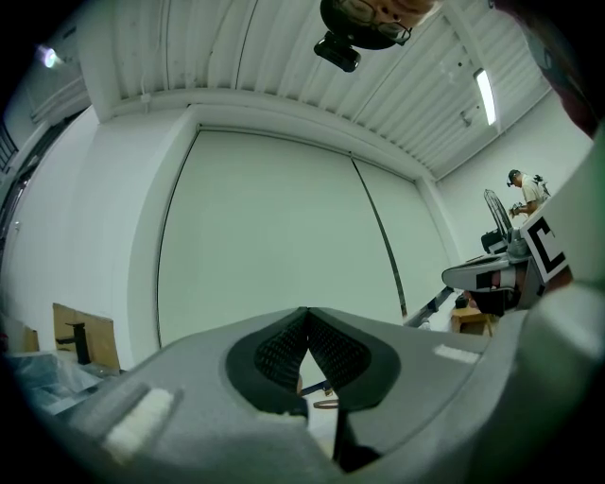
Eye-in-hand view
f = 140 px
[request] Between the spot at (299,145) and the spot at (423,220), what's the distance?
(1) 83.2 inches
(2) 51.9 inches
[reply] (1) 83.2 inches
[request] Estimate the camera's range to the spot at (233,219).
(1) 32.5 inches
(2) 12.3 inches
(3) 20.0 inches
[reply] (1) 32.5 inches
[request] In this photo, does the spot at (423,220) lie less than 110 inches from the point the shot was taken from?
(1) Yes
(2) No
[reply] (1) Yes
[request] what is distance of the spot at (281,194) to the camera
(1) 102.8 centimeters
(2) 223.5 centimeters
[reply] (1) 102.8 centimeters
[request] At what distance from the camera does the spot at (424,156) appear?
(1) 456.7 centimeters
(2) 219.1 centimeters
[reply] (2) 219.1 centimeters
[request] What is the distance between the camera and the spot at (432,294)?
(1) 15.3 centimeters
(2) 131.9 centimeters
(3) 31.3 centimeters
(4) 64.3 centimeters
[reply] (2) 131.9 centimeters
